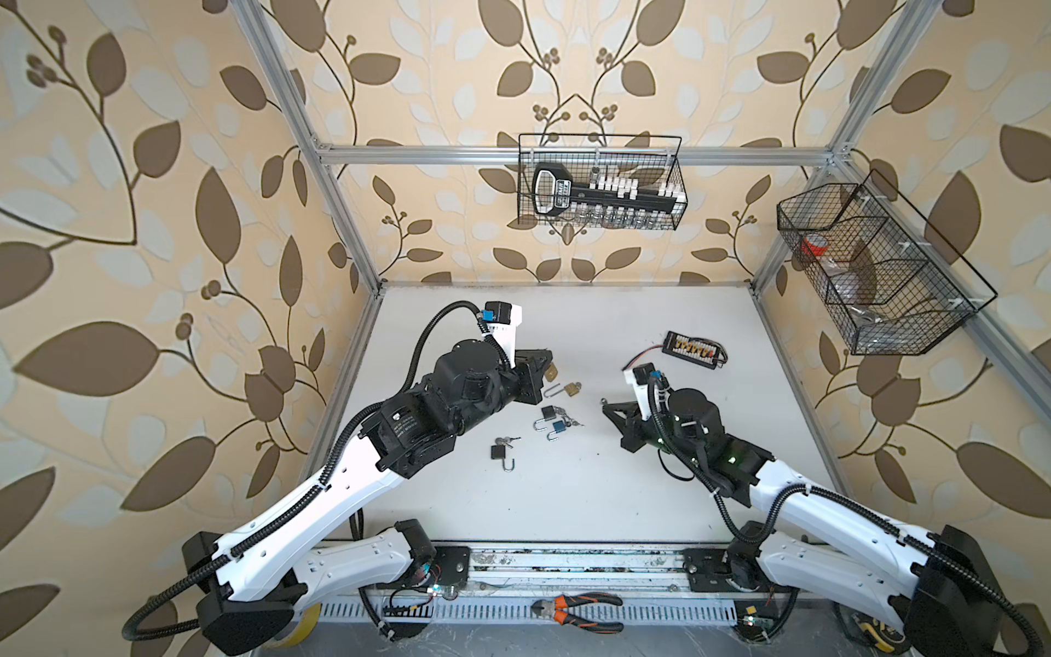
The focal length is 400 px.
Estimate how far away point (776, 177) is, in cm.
99.6
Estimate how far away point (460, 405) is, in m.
0.458
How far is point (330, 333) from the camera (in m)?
1.034
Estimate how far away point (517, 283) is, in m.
1.250
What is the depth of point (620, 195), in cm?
84.0
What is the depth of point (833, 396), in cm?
96.1
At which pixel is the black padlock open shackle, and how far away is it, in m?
(497, 451), 0.898 m
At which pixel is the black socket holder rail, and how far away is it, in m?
(552, 196), 0.875 m
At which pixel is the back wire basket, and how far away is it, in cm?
(616, 189), 84.0 cm
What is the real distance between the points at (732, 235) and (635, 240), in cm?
26.9
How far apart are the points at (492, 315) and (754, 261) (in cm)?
97.1
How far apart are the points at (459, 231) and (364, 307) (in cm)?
40.2
